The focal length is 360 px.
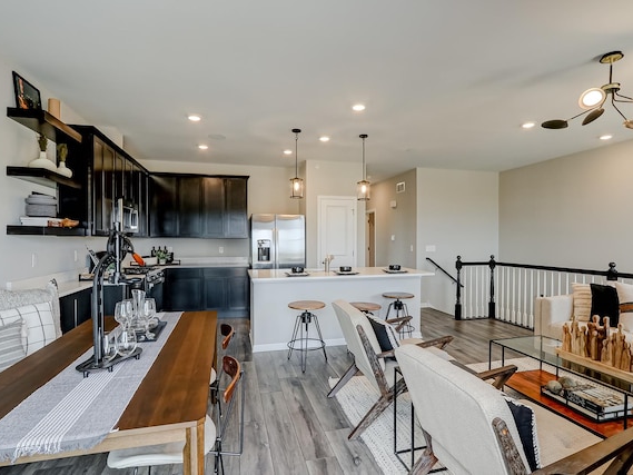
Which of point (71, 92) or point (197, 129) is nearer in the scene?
point (71, 92)

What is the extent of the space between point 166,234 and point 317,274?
3.26 metres

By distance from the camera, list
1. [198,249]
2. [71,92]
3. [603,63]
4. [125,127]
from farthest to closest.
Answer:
[198,249], [125,127], [71,92], [603,63]

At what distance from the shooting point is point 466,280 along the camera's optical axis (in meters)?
6.69

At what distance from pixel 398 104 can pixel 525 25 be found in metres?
1.52

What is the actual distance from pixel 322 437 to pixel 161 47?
309 cm

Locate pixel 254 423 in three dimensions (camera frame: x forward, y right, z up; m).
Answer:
(2.70, -0.47, -1.39)

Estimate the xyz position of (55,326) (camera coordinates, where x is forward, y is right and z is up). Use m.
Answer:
(2.80, -2.02, -0.69)

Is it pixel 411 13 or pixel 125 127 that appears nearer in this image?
pixel 411 13

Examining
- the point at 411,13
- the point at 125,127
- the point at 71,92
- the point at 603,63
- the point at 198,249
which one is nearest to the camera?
the point at 411,13

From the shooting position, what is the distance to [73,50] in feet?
9.20

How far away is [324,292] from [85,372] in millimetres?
3325

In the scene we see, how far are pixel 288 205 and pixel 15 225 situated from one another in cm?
469

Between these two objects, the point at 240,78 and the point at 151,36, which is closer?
the point at 151,36

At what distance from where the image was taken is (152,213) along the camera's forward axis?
6.33m

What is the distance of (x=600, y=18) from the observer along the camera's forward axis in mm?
2261

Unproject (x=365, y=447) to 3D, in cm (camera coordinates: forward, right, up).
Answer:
(236, 32, -139)

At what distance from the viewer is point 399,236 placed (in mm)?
7885

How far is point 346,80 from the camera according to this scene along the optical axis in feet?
10.7

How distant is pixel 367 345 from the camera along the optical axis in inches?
93.6

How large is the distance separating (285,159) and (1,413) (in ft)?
18.5

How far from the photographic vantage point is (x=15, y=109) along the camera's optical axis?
2928mm

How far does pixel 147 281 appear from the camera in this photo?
13.8ft
